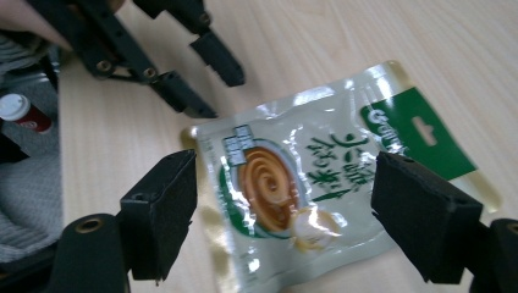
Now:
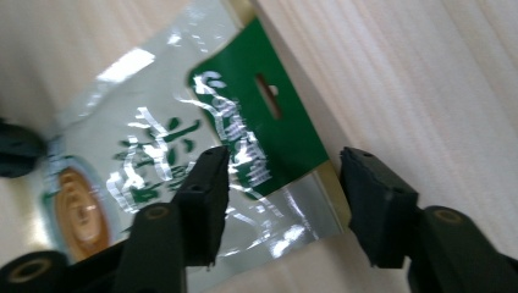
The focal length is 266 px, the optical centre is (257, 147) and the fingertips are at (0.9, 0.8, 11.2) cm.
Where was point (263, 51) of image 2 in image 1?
[418, 105]
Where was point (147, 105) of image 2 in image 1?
[329, 120]
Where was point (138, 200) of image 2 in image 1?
[323, 180]
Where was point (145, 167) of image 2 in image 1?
[329, 159]
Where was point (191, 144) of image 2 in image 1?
[361, 152]
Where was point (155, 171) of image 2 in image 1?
[336, 164]
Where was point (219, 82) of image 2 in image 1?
[383, 117]
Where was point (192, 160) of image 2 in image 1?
[361, 162]
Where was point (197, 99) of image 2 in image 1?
[366, 125]
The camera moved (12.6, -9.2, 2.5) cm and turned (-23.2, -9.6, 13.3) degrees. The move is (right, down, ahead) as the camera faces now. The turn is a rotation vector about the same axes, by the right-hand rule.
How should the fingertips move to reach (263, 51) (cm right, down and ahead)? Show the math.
Match in image 1: (418, 105)
Lens distortion: small
With the camera's turn undone = (418, 105) rotated by (23.2, 9.6, -13.3) degrees = (498, -97)
Disparity in x = 498 - 263 = 235 px
Pixels from centre = 498 - 257 = 241 px
Depth = (focal length · move right - pixels from centre · move ahead) / disparity = (266 · 12.6 - 241 · 2.5) / 235 = (3351.6 - 602.5) / 235 = 2749.1 / 235 = 11.7 cm
Right of the camera = (x - centre x) · depth / focal length = (263 - 257) · 11.7 / 266 = 0.3 cm
Down from the camera = (y - centre y) · depth / focal length = (51 - 147) · 11.7 / 266 = -4.2 cm
Offset = (right, down, depth) - fingertips = (0.3, -4.2, 11.7) - (0.9, 0.8, 11.2) = (-0.6, -5.0, 0.5) cm
Is that point where the fingertips would close? no
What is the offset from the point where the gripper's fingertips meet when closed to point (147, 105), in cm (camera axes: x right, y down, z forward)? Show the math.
Match in image 1: (329, 120)
Lens distortion: small
With the camera's turn undone = (329, 120) rotated by (23.2, 9.6, -13.3) degrees = (371, -33)
Disparity in x = 371 - 147 = 224 px
Pixels from centre = 371 - 257 = 114 px
Depth = (focal length · move right - pixels from centre · move ahead) / disparity = (266 · 12.6 - 114 · 2.5) / 224 = (3351.6 - 285) / 224 = 3066.6 / 224 = 13.7 cm
Right of the camera = (x - centre x) · depth / focal length = (147 - 257) · 13.7 / 266 = -5.7 cm
Down from the camera = (y - centre y) · depth / focal length = (105 - 147) · 13.7 / 266 = -2.2 cm
Offset = (right, down, depth) - fingertips = (-5.7, -2.2, 13.7) - (0.9, 0.8, 11.2) = (-6.6, -3.0, 2.5) cm
Is that point where the fingertips would close? no
